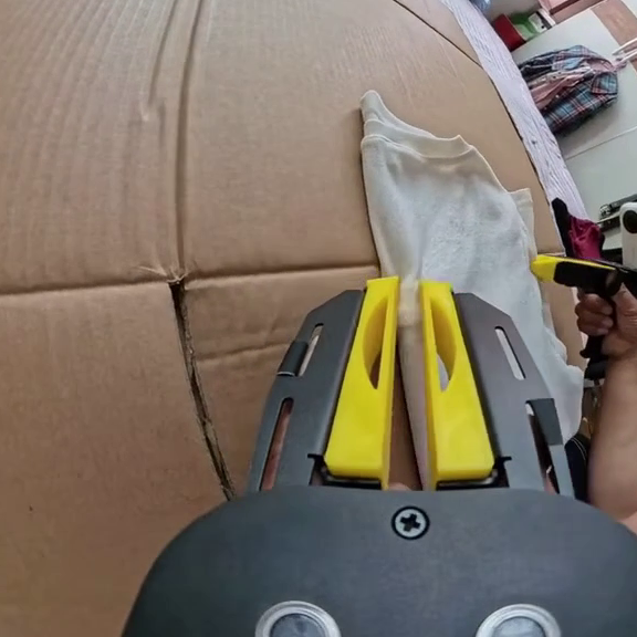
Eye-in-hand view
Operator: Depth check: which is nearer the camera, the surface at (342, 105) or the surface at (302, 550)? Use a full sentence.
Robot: Between the surface at (342, 105) and the surface at (302, 550), the one that comes first in depth is the surface at (302, 550).
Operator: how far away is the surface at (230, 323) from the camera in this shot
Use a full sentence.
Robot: The surface at (230, 323) appears at a camera distance of 20.5 cm.
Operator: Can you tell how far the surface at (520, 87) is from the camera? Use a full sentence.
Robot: The camera sees the surface at (520, 87) at a depth of 109.8 cm.
